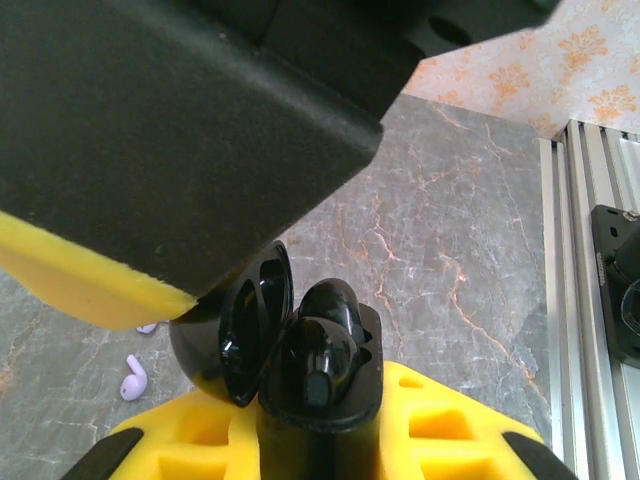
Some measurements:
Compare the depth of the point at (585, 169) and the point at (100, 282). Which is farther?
The point at (585, 169)
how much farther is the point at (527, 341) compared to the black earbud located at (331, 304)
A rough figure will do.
Approximately 24 centimetres
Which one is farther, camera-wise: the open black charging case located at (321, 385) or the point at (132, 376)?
The point at (132, 376)
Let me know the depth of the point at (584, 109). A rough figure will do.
Approximately 57 centimetres
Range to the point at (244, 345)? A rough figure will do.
Approximately 7 centimetres
